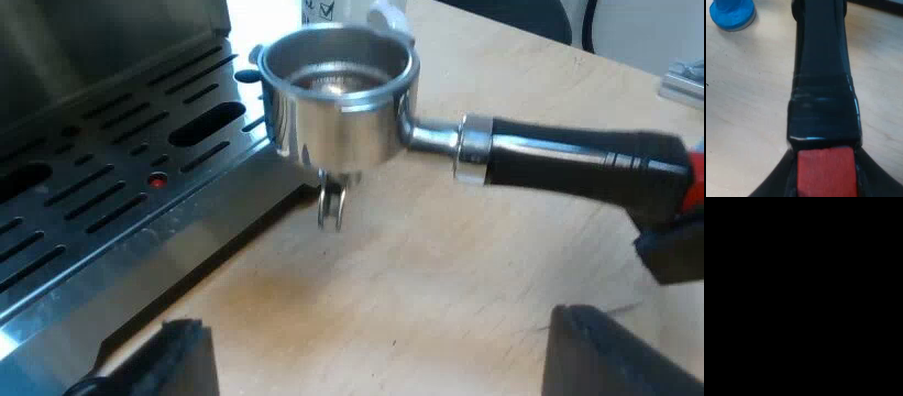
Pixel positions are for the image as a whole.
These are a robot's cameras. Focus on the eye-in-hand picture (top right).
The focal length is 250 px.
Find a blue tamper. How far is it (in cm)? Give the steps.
Position in the image: (732, 14)
Edge pixels: (710, 15), (755, 15)
Span in the image = 755 - 710 = 45 px
Actual span ≈ 4.9 cm
Distance = focal length * actual span / span in the image = 250 * 4.9 / 45 = 27.2 cm
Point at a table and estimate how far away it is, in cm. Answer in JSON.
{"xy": [738, 106], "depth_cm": 25.6}
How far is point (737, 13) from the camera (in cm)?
27.9
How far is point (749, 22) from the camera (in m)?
0.287
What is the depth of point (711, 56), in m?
0.281
